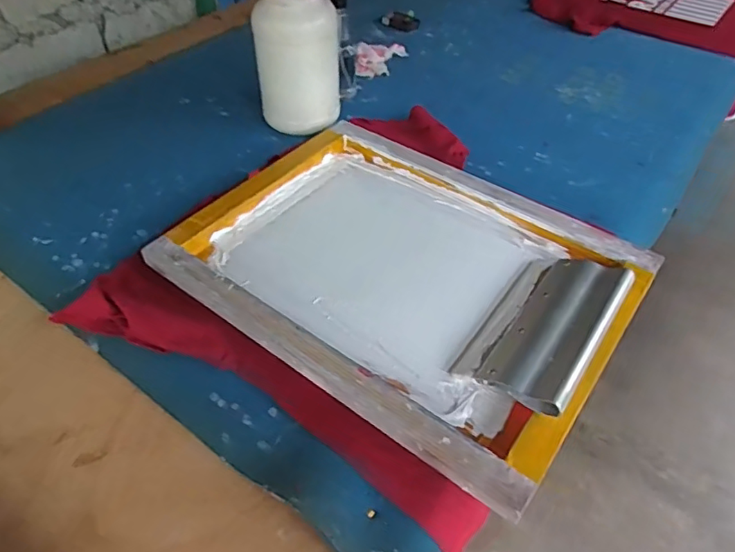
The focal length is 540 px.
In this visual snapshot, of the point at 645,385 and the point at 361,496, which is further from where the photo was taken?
the point at 645,385

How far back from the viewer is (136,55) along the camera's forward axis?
136.8 centimetres

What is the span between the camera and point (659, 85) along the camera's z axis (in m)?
1.24

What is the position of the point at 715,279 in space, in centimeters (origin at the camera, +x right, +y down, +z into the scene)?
(132.2, 1.2, 204.9)

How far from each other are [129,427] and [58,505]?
0.10 m

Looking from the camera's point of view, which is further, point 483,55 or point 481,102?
point 483,55

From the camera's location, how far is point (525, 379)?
0.62 meters

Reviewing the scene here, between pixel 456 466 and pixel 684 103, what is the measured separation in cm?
104.4

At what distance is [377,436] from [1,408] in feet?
1.48

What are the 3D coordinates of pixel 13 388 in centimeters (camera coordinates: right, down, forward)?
(-43.7, 13.9, 66.5)

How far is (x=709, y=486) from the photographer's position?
4.917 ft

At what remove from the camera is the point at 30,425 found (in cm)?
63.2

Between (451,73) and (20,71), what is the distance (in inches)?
41.61

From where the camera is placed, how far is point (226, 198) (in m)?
0.87

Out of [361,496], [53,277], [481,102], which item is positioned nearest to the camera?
[361,496]

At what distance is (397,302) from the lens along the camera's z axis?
0.77m

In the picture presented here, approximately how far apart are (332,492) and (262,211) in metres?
0.48

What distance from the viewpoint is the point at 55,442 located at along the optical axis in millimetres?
618

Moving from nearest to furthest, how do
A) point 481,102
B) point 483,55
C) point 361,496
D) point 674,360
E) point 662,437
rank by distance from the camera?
point 361,496 < point 481,102 < point 483,55 < point 662,437 < point 674,360

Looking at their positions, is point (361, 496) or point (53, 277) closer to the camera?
point (361, 496)

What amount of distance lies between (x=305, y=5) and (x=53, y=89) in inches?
26.18

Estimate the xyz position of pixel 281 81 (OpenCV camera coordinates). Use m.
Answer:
(-0.158, -0.358, 0.993)

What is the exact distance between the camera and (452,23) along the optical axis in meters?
1.47
